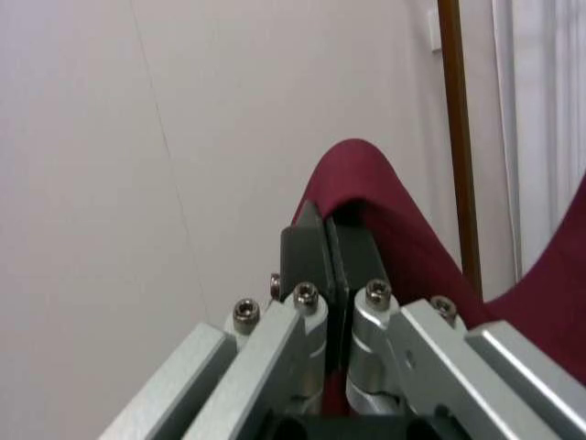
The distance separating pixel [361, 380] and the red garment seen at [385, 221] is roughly 56 millimetres.
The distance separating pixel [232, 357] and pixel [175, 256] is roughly 621 millimetres.
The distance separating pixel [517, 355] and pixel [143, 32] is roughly 709 millimetres.
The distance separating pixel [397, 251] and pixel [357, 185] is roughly 30 millimetres.
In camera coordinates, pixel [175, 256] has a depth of 652 millimetres.
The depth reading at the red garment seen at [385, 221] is 132 millimetres.
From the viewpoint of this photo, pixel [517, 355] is 68 millimetres away.
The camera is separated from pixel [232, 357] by 79 millimetres.
